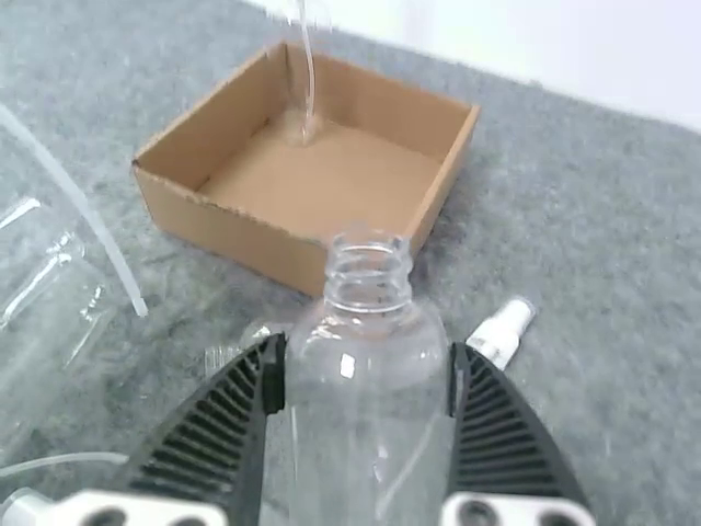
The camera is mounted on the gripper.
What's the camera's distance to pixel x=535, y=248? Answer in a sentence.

Measured from the camera, pixel x=535, y=248 is 13.0 in away.

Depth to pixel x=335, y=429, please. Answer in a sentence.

Pixel x=335, y=429 sits 4.8 in from the camera.

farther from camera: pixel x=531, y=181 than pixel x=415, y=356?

yes

